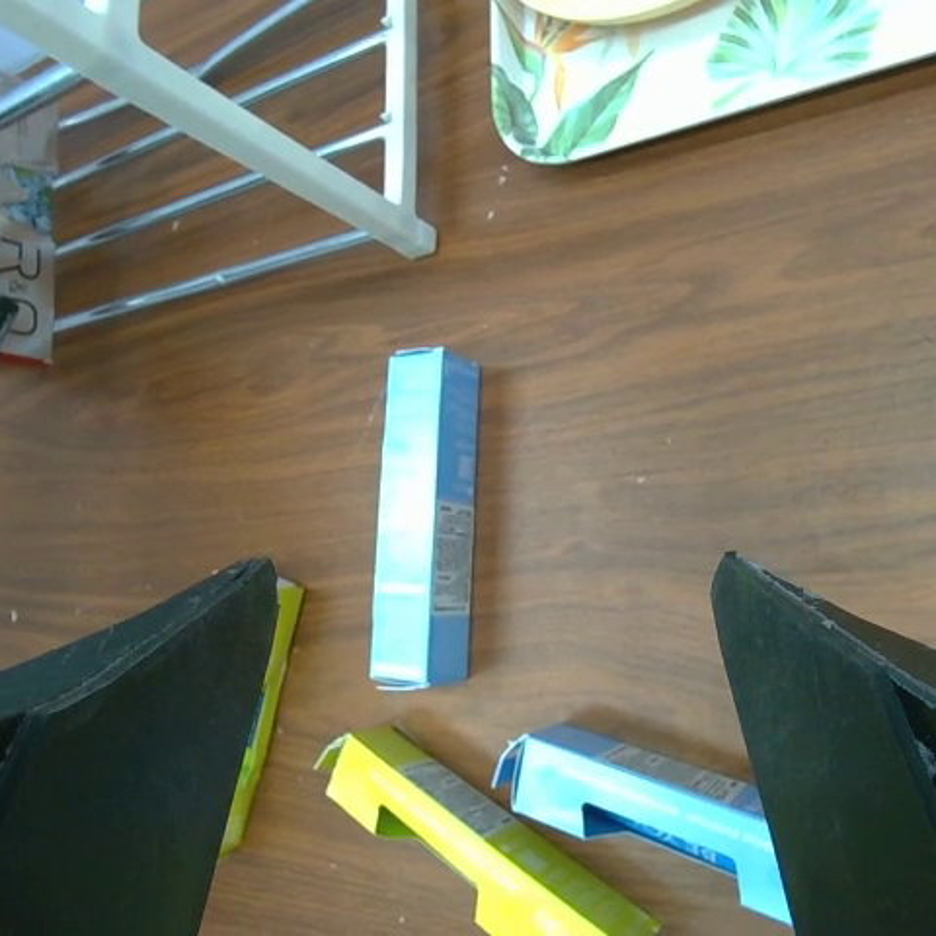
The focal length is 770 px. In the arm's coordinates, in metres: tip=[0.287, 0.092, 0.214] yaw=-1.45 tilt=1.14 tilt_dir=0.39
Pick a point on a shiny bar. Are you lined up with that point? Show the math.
Shiny bar: at (338, 57)
Where the gripper would land if it went straight down: (741, 600)
Offset right in the picture ≈ -0.204 m
Offset up in the picture ≈ 0.319 m
Picture right, in the arm's axes = (cos(yaw), sin(yaw)) = (cos(-1.45), sin(-1.45)) = (0.121, -0.993)
Picture up, in the arm's axes = (-sin(yaw), cos(yaw)) = (0.993, 0.121)
Move = offset right · picture right + offset up · picture up = -0.204 · (0.121, -0.993) + 0.319 · (0.993, 0.121) = (0.292, 0.241) m
Target = tip + move = (0.287, 0.092) + (0.292, 0.241) = (0.579, 0.333) m
Distance to move = √(0.292² + 0.241²) = 0.379 m
Lined up (within 0.02 m)? 0.379 ≥ 0.02, so no
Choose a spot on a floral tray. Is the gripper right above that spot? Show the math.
Floral tray: at (582, 92)
Where the gripper would land if it went straight down: (741, 600)
Offset right in the picture ≈ -0.058 m
Offset up in the picture ≈ 0.252 m
Picture right, in the arm's axes = (cos(yaw), sin(yaw)) = (cos(-1.45), sin(-1.45)) = (0.121, -0.993)
Picture up, in the arm's axes = (-sin(yaw), cos(yaw)) = (0.993, 0.121)
Move = offset right · picture right + offset up · picture up = -0.058 · (0.121, -0.993) + 0.252 · (0.993, 0.121) = (0.243, 0.088) m
Target = tip + move = (0.287, 0.092) + (0.243, 0.088) = (0.530, 0.180) m
Distance to move = √(0.243² + 0.088²) = 0.258 m
Lined up (within 0.02 m)? 0.258 ≥ 0.02, so no
